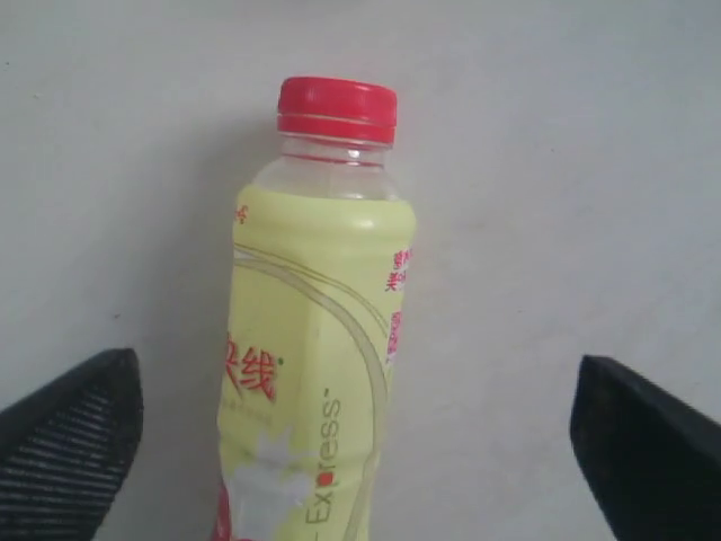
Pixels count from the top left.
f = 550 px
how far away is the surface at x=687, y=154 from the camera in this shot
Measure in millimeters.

219

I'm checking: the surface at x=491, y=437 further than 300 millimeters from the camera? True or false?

false

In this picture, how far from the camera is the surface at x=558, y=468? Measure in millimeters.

240

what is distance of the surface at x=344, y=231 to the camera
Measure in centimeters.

16.7

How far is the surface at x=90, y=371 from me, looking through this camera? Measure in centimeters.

10.1

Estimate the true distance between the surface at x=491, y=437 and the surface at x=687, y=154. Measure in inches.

5.5

